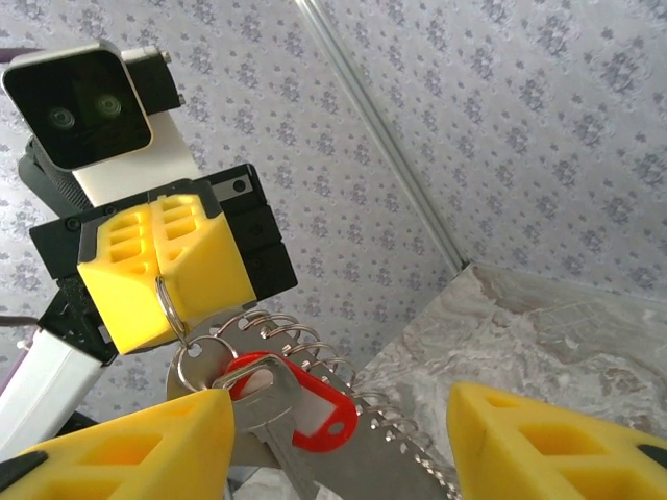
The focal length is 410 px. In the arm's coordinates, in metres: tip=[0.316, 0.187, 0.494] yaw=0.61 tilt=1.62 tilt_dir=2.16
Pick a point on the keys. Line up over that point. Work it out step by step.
Keys: pixel (273, 417)
Spot straight below the gripper: below the picture
Offset right in the picture ≈ -0.027 m
Offset up in the picture ≈ 0.018 m
Picture right, in the arm's axes = (cos(yaw), sin(yaw)) = (cos(0.61), sin(0.61)) = (0.820, 0.573)
Picture up, in the arm's axes = (-sin(yaw), cos(yaw)) = (-0.573, 0.820)
Move = offset right · picture right + offset up · picture up = -0.027 · (0.820, 0.573) + 0.018 · (-0.573, 0.820) = (-0.032, -0.001) m
Target = tip + move = (0.316, 0.187) + (-0.032, -0.001) = (0.284, 0.186) m
Distance to move = √((-0.032)² + (-0.001)²) = 0.032 m
Lined up before moving (within 0.02 m)? 0.032 ≥ 0.02, so no
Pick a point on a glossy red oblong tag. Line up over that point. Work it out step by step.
Glossy red oblong tag: pixel (344, 422)
Spot straight below the gripper: below the picture
Offset right in the picture ≈ -0.011 m
Offset up in the picture ≈ 0.019 m
Picture right, in the arm's axes = (cos(yaw), sin(yaw)) = (cos(0.61), sin(0.61)) = (0.820, 0.573)
Picture up, in the arm's axes = (-sin(yaw), cos(yaw)) = (-0.573, 0.820)
Move = offset right · picture right + offset up · picture up = -0.011 · (0.820, 0.573) + 0.019 · (-0.573, 0.820) = (-0.020, 0.009) m
Target = tip + move = (0.316, 0.187) + (-0.020, 0.009) = (0.296, 0.196) m
Distance to move = √((-0.020)² + 0.009²) = 0.022 m
Lined up before moving (within 0.02 m)? 0.022 ≥ 0.02, so no
